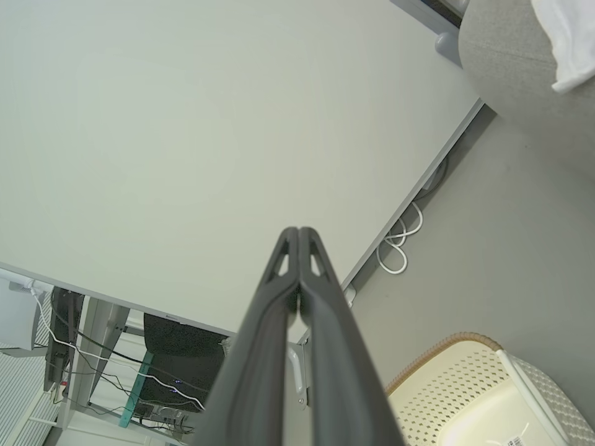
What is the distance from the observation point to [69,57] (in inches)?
22.48

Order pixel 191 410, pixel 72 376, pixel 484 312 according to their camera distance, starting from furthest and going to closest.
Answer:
pixel 191 410
pixel 72 376
pixel 484 312

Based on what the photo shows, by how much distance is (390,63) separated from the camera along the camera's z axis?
0.621m

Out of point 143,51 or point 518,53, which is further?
point 143,51

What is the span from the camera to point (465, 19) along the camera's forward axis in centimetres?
36.4

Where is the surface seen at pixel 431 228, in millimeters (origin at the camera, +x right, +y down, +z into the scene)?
(345, 14, 780)

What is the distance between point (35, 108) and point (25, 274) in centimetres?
48.4

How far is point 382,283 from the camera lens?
34.64 inches

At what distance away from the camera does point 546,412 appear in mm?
289

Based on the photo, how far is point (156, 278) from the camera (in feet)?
2.824

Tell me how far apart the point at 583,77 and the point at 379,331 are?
73.6cm

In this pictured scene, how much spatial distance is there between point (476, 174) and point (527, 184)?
133 millimetres

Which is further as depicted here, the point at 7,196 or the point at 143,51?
the point at 7,196

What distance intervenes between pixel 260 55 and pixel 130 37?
246mm

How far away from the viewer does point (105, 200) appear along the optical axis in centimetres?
72.9

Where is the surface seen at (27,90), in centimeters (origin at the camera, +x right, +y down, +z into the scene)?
(-54.6, -26.9, 59.3)

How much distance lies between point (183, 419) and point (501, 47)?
6.806 ft

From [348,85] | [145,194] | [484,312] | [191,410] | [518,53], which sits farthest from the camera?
[191,410]

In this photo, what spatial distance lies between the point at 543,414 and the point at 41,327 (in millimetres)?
1418

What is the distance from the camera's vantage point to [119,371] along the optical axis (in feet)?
5.092

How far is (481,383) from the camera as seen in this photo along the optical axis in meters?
0.476

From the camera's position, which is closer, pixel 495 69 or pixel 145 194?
pixel 495 69

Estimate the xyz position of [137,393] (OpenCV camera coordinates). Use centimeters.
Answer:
(-82.2, 87.6, 154.0)
